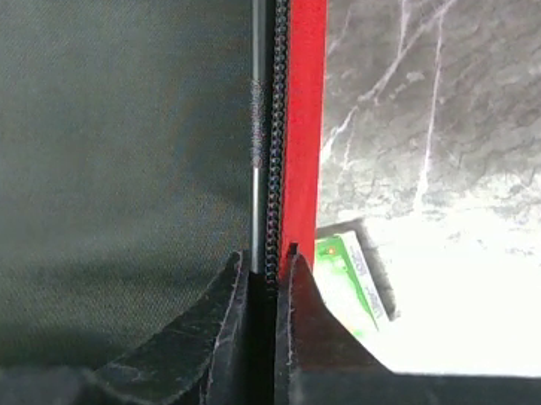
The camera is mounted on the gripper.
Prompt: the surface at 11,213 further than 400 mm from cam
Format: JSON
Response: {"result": false}

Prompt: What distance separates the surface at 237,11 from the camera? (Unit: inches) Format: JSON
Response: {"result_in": 7.6}

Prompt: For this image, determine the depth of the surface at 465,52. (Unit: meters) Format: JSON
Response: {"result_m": 0.274}

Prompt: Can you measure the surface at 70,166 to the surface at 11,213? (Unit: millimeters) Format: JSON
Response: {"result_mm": 31}

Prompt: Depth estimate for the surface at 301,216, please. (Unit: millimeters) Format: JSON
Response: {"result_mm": 152}

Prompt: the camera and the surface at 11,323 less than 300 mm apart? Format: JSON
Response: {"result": true}

